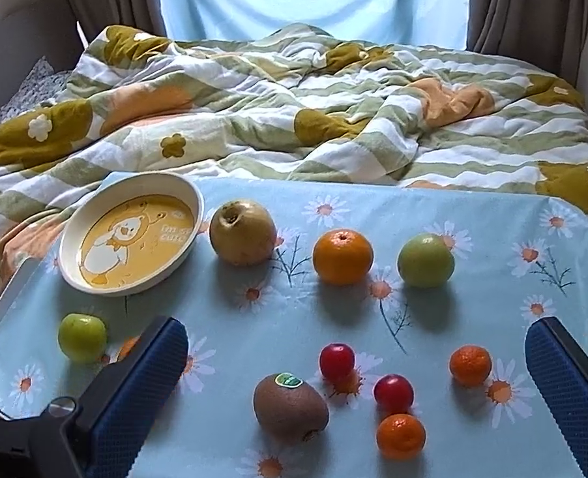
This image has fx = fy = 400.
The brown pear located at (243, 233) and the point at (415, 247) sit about 16.9 centimetres from each other.
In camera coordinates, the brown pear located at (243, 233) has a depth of 40.1 centimetres.
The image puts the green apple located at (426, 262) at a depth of 35.6 centimetres.
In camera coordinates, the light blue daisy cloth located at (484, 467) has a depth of 25.4 centimetres.
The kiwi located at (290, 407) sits 28.1 centimetres from the camera.
